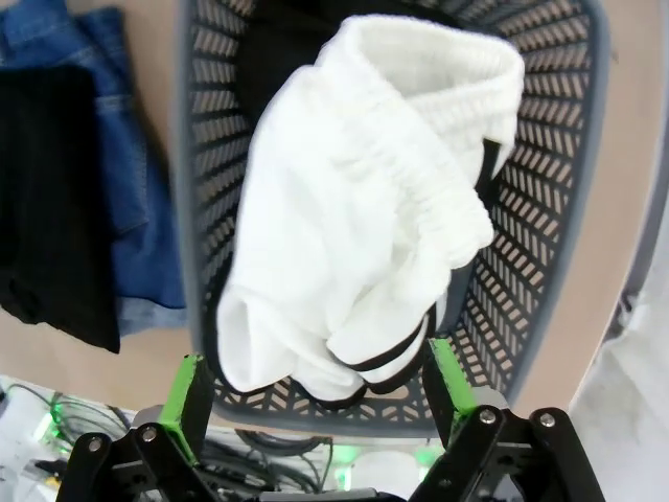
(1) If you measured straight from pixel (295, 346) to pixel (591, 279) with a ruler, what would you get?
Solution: My estimate is 31.4 cm.
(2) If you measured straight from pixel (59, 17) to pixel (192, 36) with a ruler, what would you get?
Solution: My estimate is 16.9 cm.
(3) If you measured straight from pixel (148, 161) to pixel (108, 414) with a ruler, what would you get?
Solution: My estimate is 63.9 cm.
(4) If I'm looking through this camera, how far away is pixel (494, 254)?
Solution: Maybe 28.7 cm.
